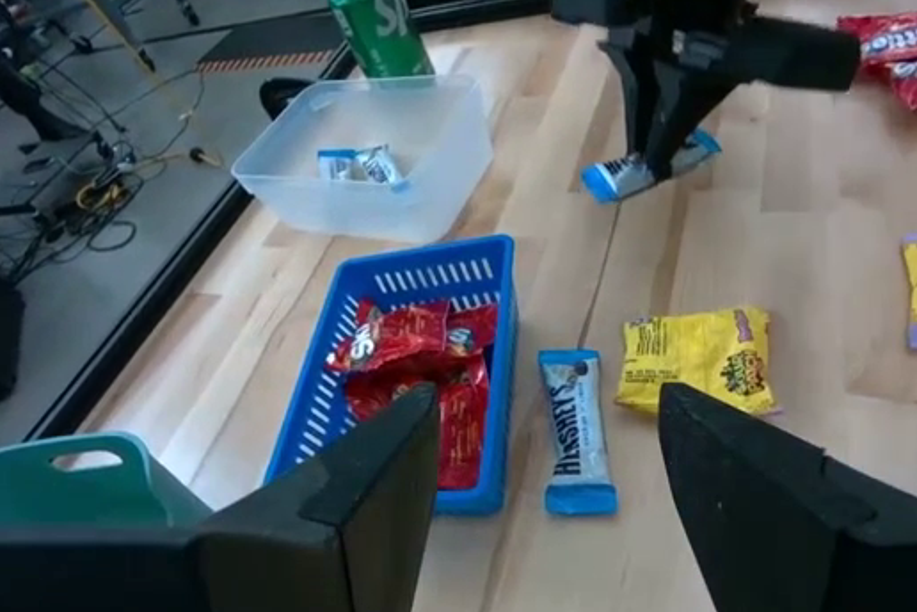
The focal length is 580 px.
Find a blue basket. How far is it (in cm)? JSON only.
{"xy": [461, 271], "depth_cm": 34.3}
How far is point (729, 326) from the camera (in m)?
0.290
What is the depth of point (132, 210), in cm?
257.6
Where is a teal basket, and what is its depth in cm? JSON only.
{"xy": [9, 490], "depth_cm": 31.5}
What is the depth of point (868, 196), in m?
0.336
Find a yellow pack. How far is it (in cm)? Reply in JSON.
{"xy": [701, 351], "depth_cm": 28.7}
